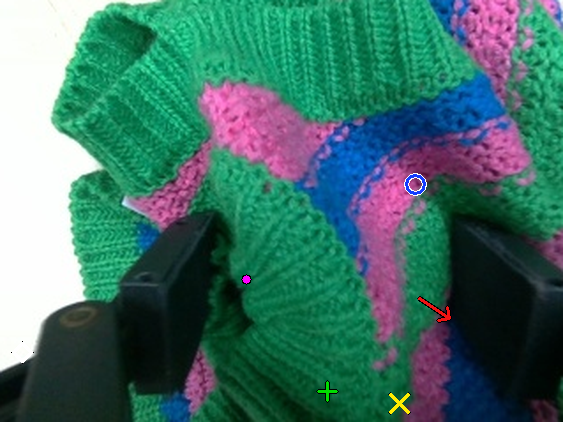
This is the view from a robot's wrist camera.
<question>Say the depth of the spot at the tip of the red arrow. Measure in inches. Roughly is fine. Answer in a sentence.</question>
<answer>The depth of the spot at the tip of the red arrow is 3 inches.</answer>
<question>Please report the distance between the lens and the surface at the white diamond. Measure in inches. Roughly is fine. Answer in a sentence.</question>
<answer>From where the picture was taken, the surface at the white diamond is about 4 inches away.</answer>
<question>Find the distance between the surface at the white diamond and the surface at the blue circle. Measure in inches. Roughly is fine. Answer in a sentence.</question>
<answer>The direct distance between the surface at the white diamond and the surface at the blue circle works out to 4 inches.</answer>
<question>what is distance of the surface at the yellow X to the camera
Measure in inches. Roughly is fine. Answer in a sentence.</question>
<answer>The distance from the camera to the surface at the yellow X is 3 inches.</answer>
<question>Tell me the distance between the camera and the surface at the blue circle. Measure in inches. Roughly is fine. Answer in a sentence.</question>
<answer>The surface at the blue circle appears at a camera distance of 3 inches.</answer>
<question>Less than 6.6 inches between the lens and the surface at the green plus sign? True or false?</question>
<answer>True</answer>
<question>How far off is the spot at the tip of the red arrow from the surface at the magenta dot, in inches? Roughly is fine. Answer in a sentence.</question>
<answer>In the real scene, the surface at the magenta dot and the spot at the tip of the red arrow are separated by 2 inches, point to point.</answer>
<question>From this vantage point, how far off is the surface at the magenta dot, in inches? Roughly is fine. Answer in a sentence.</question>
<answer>The photo places the surface at the magenta dot at a depth of 3 inches.</answer>
